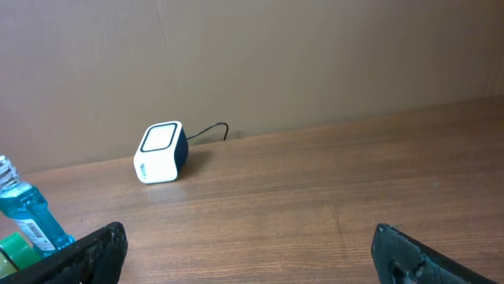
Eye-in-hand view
With fingertips that can travel 0.8m in a straight line, would the gripper fail to reach the blue bottle? Reply YES or NO.
Answer:
NO.
In this photo, is the gripper on the right or the left side of the white cube-shaped scanner?
Answer:
right
The white cube-shaped scanner stays put while the blue bottle is moved to it. Is that move closer to the camera or farther from the camera?
Answer:
farther
On screen, is the white cube-shaped scanner positioned down or up compared with the blue bottle?
Answer:
up
